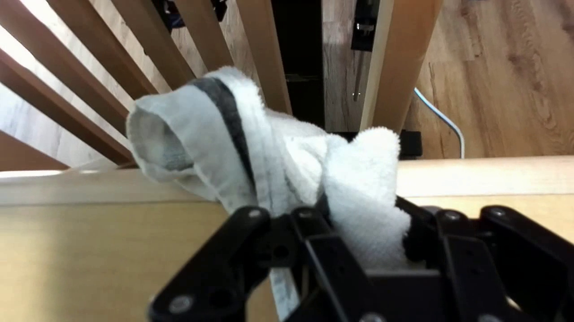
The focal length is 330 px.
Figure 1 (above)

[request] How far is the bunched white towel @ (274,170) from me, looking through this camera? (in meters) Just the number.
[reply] 0.154
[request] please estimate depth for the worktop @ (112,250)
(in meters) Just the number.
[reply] 0.193
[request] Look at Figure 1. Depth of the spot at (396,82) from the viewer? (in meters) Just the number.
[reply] 0.249
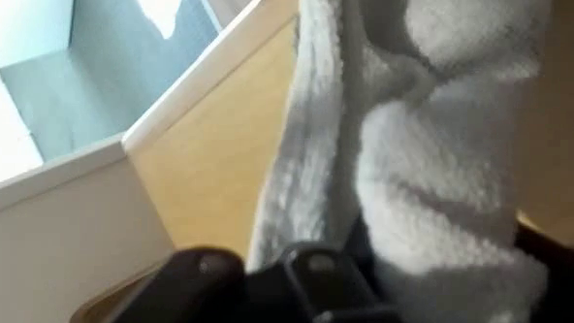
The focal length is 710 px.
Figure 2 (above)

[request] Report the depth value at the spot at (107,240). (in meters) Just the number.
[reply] 1.234
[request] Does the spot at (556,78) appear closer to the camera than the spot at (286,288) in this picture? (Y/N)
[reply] N
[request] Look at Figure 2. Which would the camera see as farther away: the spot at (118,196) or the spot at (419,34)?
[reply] spot at (118,196)
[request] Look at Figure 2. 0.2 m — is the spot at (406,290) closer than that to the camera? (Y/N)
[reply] Y
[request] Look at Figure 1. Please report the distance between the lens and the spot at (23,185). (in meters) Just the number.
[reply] 0.211
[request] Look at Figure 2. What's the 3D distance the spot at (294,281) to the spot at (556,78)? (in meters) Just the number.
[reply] 0.168
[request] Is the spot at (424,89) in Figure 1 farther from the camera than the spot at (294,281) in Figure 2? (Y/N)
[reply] Y
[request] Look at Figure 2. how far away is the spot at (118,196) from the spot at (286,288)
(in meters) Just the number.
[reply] 1.169
